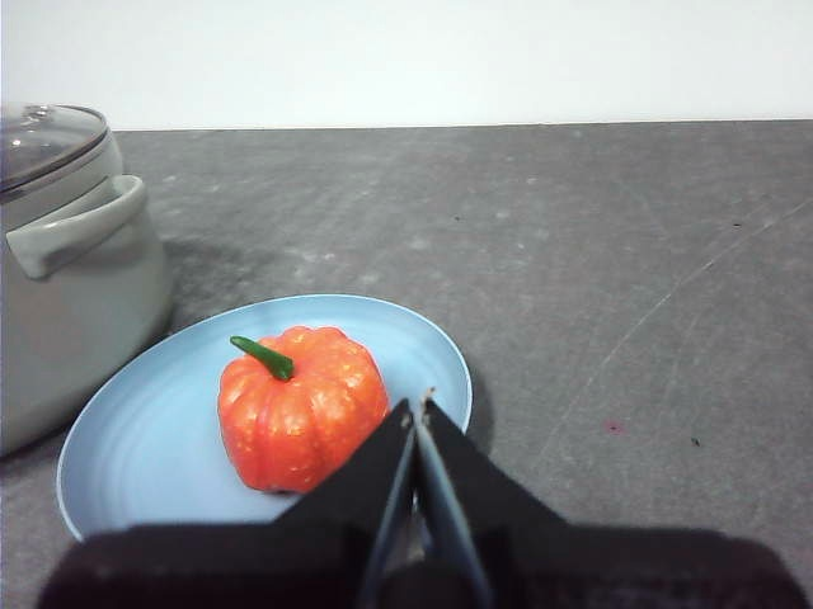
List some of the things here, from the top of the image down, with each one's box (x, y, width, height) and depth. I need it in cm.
- gray pot: [0, 105, 171, 349]; 29.4 cm
- light blue plate: [57, 294, 414, 245]; 29.9 cm
- orange pumpkin: [217, 326, 172, 166]; 24.2 cm

